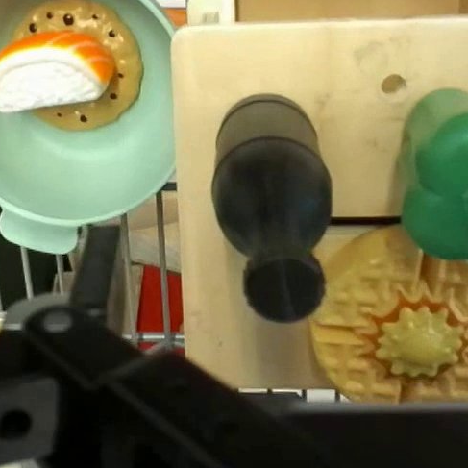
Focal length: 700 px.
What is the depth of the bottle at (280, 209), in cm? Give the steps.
True size ≈ 3.1 cm
Edge pixels: (213, 209), (332, 209)
Size in pixels = 332 - 213 = 119 px
Distance from the camera = focal length × true size / size in pixels = 700 × 3.1 / 119 = 18.2 cm
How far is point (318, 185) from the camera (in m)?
0.186
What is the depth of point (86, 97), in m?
0.316
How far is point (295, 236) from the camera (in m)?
0.167
